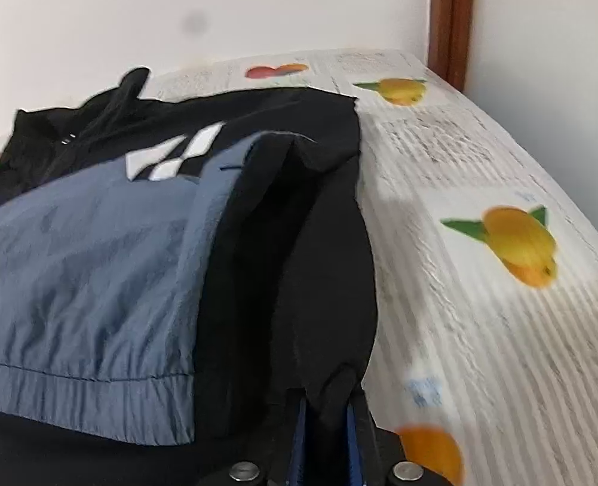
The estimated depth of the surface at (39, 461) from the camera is 0.121 meters.
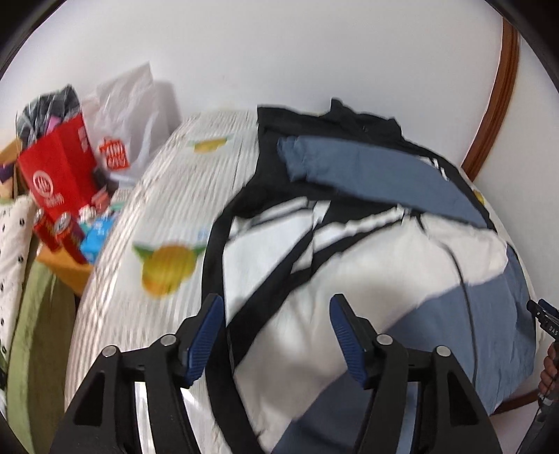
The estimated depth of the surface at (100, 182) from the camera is 0.419 meters.
